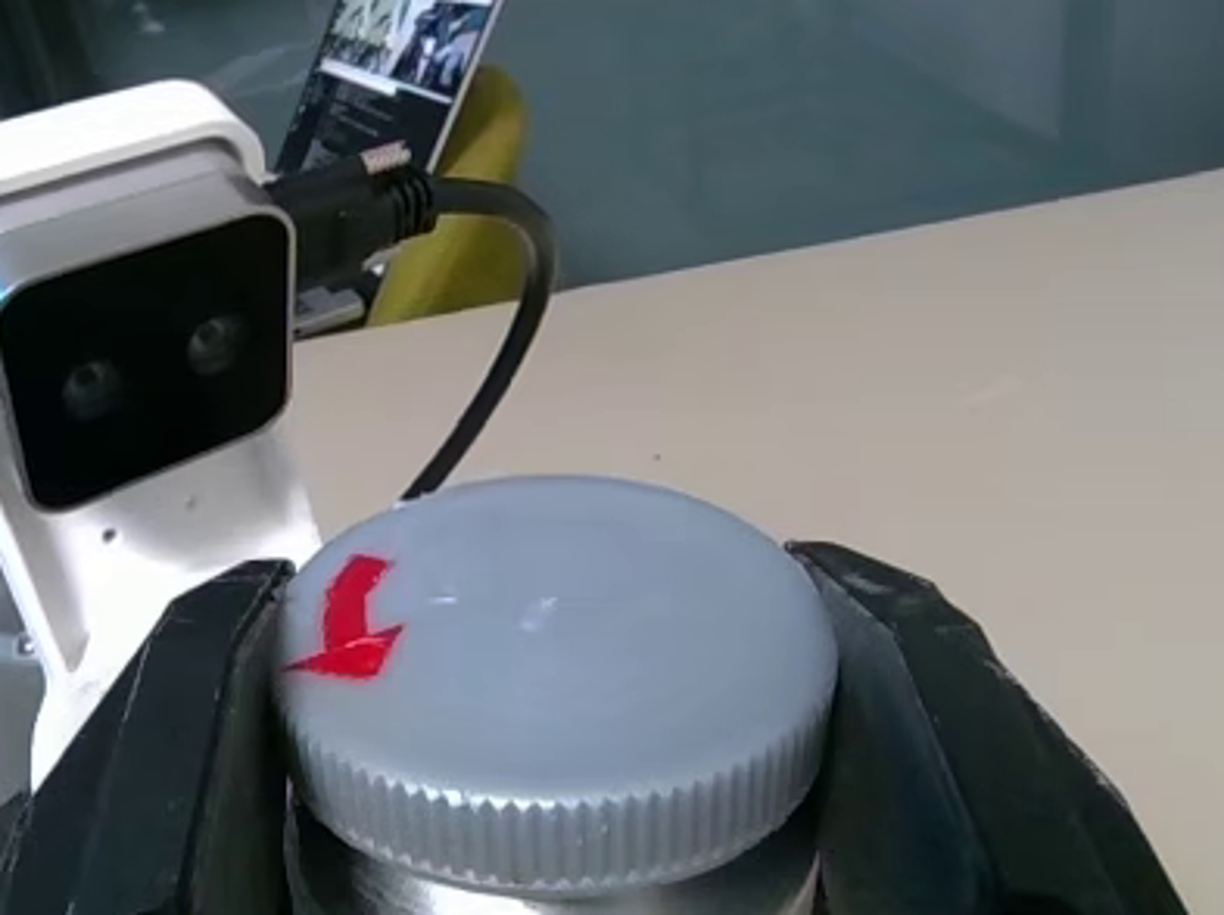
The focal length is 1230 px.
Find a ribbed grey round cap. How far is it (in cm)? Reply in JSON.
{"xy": [562, 680], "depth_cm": 10.5}
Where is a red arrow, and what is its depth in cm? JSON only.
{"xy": [353, 648], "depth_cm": 10.9}
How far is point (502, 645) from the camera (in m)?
0.108
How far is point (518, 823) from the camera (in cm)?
9.6
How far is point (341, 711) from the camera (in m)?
0.104
